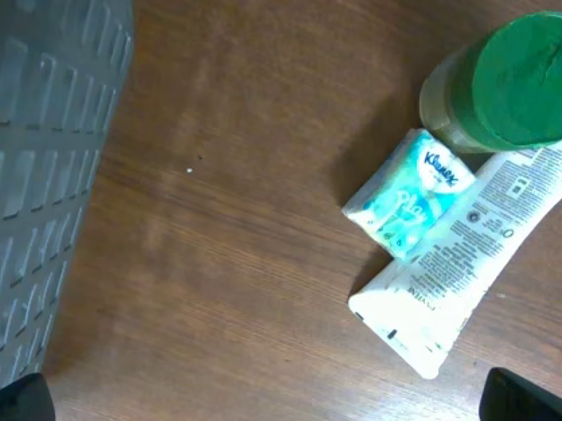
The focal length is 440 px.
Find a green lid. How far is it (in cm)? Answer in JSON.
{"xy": [527, 81], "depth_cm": 21.7}
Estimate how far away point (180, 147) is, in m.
0.31
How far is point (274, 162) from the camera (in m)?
0.31
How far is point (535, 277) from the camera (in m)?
0.32
